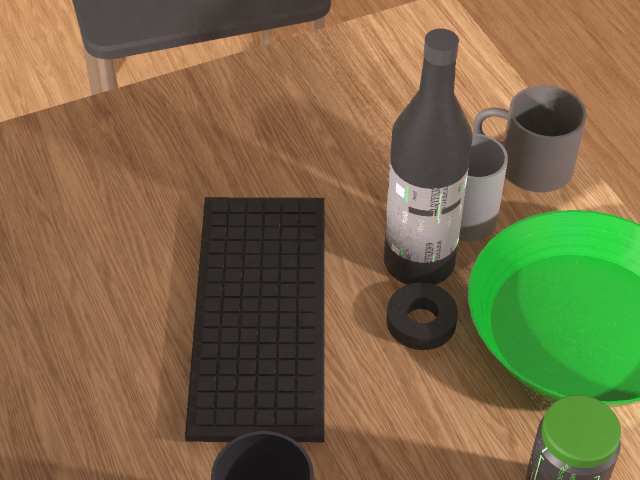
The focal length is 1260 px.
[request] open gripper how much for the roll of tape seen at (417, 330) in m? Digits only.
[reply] 0.07
